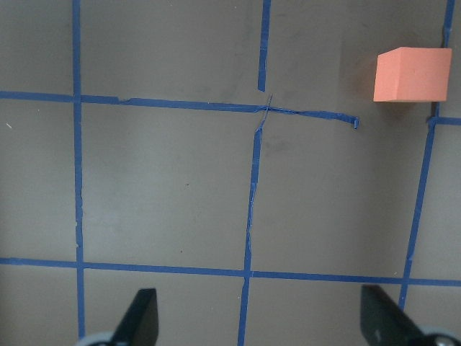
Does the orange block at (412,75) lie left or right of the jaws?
right
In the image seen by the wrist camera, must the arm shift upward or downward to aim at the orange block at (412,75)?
up
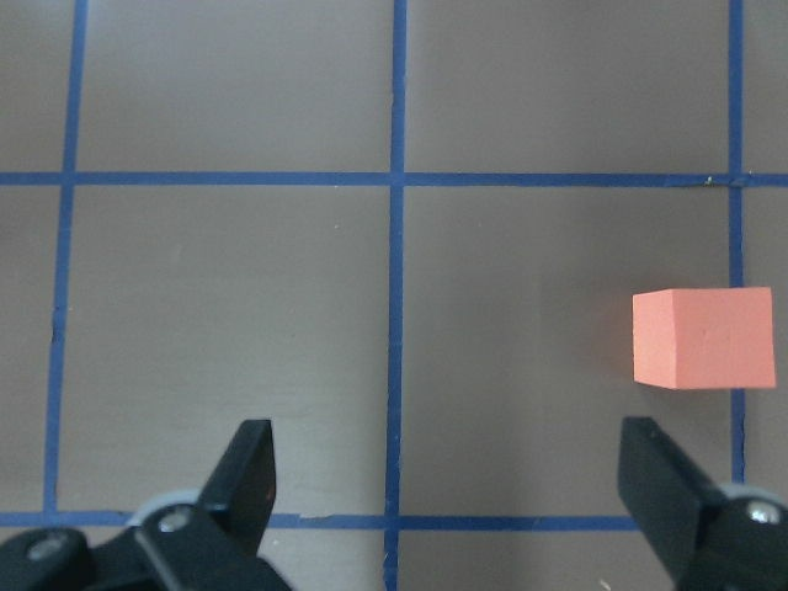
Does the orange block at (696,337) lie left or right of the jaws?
right
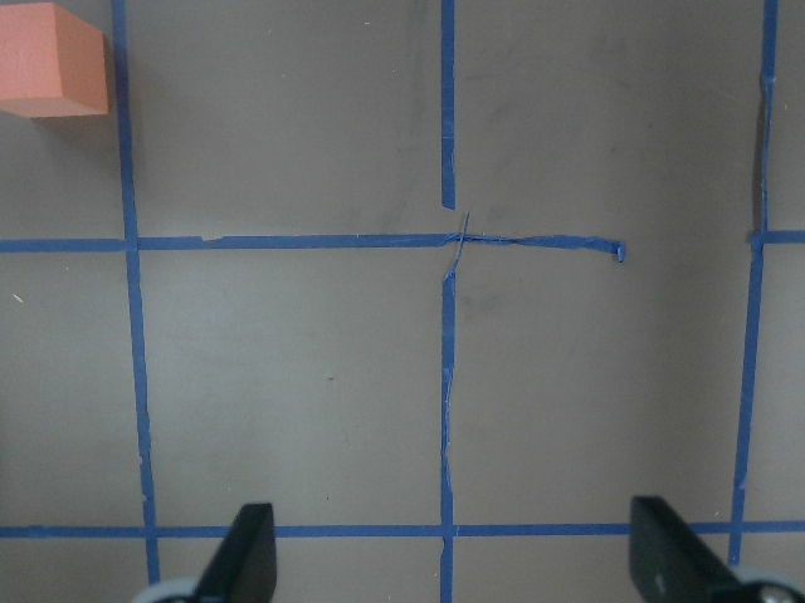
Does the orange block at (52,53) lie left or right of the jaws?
left
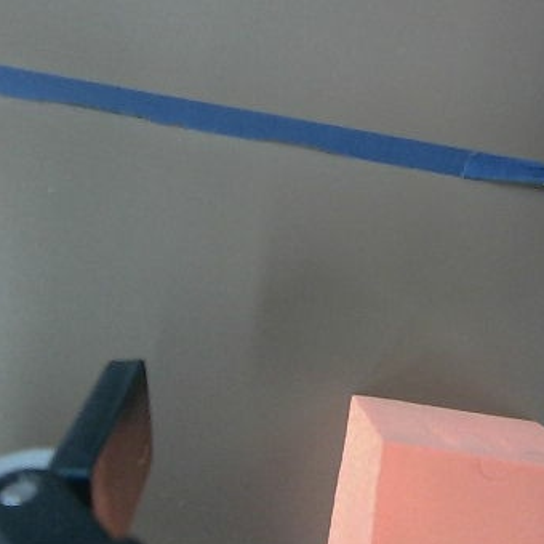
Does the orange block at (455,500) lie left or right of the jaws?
right
